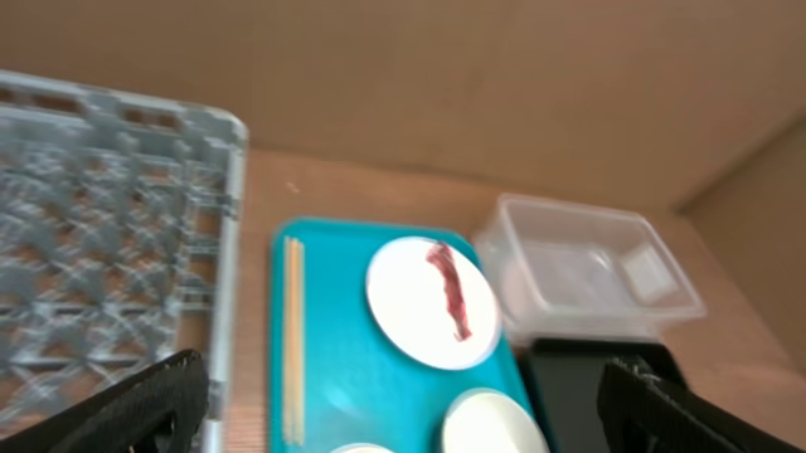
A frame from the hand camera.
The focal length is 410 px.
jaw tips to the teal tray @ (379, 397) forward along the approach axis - 254 mm
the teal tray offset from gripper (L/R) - Left: 27 mm
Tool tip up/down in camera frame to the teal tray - Down
